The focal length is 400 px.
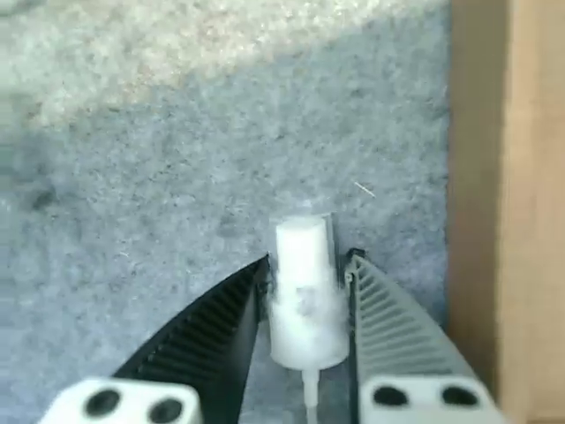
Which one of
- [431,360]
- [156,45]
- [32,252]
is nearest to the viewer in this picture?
[431,360]

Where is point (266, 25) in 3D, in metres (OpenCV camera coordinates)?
(-0.004, -0.047, 0.102)

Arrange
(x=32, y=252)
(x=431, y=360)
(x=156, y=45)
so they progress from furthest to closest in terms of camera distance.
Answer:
(x=32, y=252)
(x=156, y=45)
(x=431, y=360)

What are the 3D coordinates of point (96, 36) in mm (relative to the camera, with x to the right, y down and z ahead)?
(-50, -47, 108)

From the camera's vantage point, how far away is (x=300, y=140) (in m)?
0.11

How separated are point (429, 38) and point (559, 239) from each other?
0.06 metres

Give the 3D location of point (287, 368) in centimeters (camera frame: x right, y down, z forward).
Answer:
(0.2, 5.0, 12.6)

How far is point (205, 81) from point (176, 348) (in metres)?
0.07

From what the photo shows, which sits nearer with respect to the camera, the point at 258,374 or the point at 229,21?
the point at 229,21

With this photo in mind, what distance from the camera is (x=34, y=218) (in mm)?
125

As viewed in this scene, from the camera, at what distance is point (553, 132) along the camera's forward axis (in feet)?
0.32

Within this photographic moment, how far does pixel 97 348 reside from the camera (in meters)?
0.13

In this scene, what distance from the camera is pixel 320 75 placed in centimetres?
10.4

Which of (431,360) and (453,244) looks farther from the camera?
(453,244)

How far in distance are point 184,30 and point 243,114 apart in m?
0.03

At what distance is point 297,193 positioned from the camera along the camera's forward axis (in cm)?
11.2

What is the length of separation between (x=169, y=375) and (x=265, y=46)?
82 mm

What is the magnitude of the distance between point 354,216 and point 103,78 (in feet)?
0.26

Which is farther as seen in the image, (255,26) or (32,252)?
(32,252)

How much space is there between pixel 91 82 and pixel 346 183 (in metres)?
0.08

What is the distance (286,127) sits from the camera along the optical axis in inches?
4.25

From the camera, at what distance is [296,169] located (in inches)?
4.34

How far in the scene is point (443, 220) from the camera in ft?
0.36
